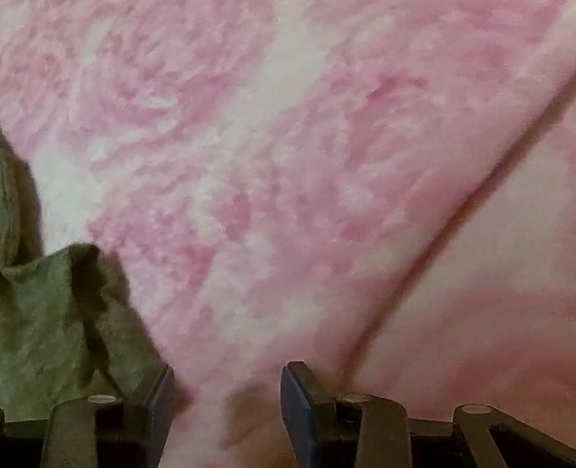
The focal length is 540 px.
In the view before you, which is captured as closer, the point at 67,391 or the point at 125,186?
the point at 67,391

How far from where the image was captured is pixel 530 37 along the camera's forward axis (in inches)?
6.78

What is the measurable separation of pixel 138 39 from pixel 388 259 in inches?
7.58

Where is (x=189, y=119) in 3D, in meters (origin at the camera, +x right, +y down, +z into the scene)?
(-0.044, -0.052, 0.243)

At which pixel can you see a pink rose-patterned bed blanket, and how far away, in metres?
(368, 30), 0.211 metres

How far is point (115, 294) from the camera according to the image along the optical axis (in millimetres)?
228

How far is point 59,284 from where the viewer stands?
0.224 meters

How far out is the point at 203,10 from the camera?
0.262 meters

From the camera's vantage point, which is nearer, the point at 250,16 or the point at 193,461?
the point at 193,461

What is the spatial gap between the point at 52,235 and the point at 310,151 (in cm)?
14.2

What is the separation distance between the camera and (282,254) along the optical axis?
19.7 centimetres

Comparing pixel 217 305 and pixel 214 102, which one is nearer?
pixel 217 305

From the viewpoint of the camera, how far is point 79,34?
30.6 cm

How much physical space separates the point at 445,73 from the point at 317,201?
0.067 m

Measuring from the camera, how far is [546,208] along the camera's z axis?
0.494ft

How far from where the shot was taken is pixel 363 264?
0.576ft

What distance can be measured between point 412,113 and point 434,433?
0.416ft

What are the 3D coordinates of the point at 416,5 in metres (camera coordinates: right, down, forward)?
(0.054, -0.091, 0.203)
